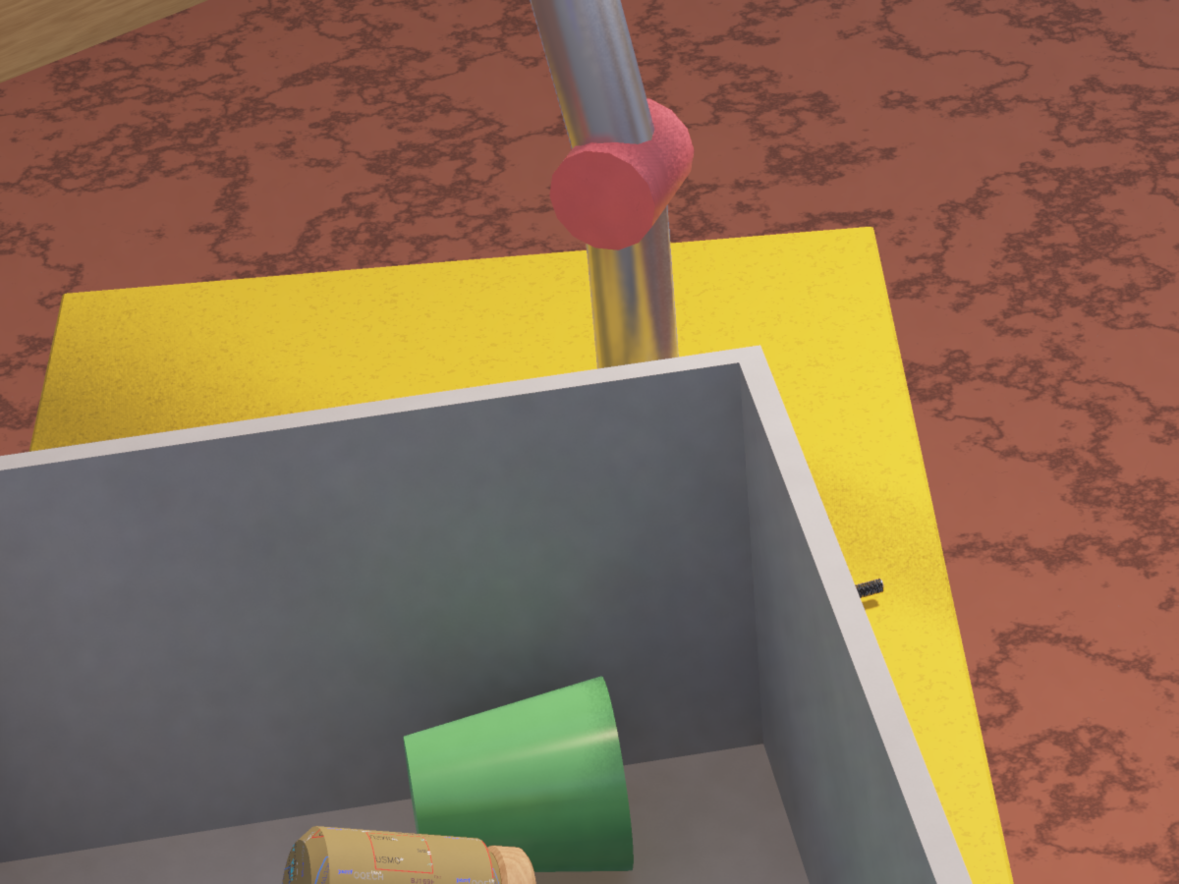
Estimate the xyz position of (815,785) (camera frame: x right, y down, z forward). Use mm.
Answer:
(99, 151, 1464)

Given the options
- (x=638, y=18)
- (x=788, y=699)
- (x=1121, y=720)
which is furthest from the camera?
(x=638, y=18)

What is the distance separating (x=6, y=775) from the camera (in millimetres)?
1567

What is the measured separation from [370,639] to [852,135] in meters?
2.274

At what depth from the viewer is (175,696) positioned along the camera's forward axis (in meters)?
1.558

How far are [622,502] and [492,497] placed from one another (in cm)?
6.1

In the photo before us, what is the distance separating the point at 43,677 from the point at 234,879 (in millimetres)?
132

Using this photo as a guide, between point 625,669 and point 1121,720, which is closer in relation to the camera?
point 625,669

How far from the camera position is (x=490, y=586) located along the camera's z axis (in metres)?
1.553

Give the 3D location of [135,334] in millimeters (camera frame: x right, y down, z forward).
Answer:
(-276, -65, 2022)

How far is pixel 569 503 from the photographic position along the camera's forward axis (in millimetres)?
1535

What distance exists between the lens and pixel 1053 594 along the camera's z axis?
9.741 ft

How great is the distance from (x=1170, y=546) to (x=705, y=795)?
150.2 cm

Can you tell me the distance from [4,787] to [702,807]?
33.0 cm

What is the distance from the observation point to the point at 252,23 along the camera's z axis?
13.572 ft

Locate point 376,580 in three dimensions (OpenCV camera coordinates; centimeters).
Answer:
(-9.8, 6.4, 154.1)

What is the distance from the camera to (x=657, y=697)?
5.251ft

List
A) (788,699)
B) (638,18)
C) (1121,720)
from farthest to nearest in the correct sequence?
(638,18), (1121,720), (788,699)

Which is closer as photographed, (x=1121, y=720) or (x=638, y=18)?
(x=1121, y=720)

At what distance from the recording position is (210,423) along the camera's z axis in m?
1.926

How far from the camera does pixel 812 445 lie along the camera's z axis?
6.089 ft

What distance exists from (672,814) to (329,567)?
0.673ft

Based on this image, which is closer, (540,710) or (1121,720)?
(540,710)
